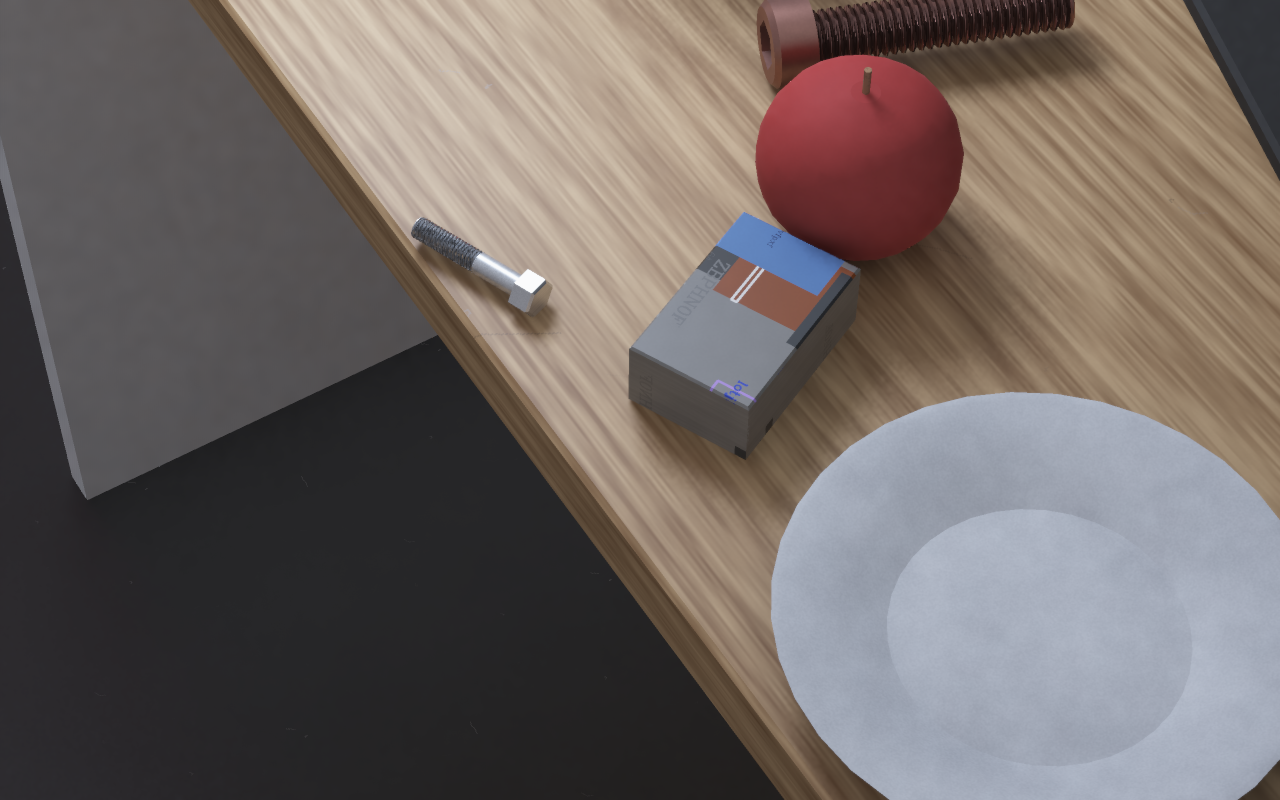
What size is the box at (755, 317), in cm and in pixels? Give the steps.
Real size ≈ 7.3 cm
Edges: (674, 421), (812, 245)
Apparent size = √((812 − 674)² + (421 − 245)²) = 224 px
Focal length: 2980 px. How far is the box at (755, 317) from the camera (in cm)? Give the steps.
Distance = focal length × real size ÷ apparent size = 2980 × 7.3 ÷ 224 = 97.1 cm
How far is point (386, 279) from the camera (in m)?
1.74
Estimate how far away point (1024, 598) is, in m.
0.91
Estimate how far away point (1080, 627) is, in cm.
89.8
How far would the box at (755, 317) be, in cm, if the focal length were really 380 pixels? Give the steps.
Distance = focal length × real size ÷ apparent size = 380 × 7.3 ÷ 224 = 12.4 cm
